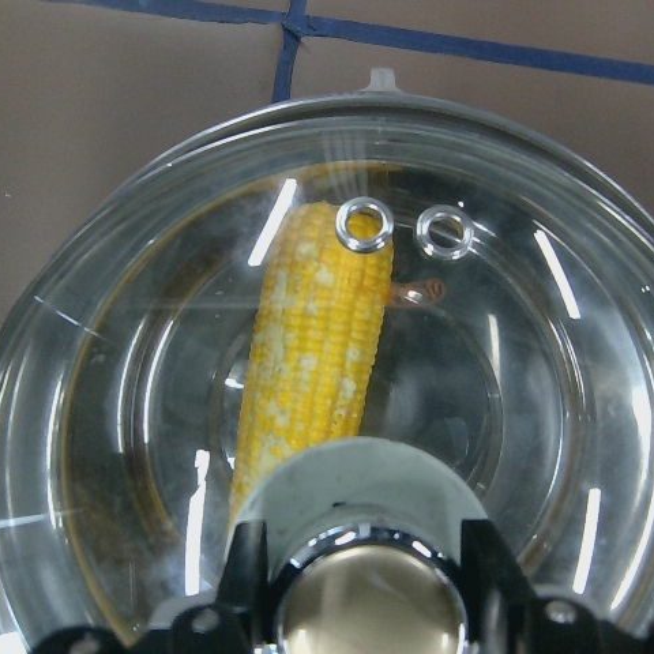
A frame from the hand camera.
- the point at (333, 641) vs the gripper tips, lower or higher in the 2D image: lower
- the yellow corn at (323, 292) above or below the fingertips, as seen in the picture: above
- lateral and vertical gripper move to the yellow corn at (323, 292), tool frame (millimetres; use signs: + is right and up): (-10, +65)
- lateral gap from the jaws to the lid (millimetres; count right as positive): +76
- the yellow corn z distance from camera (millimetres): 228
